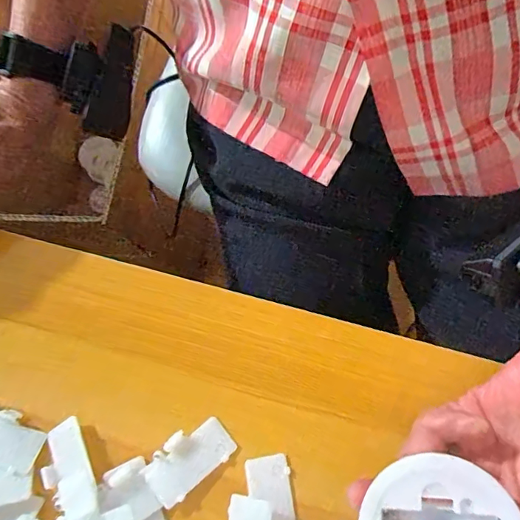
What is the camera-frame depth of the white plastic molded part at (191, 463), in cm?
26.2
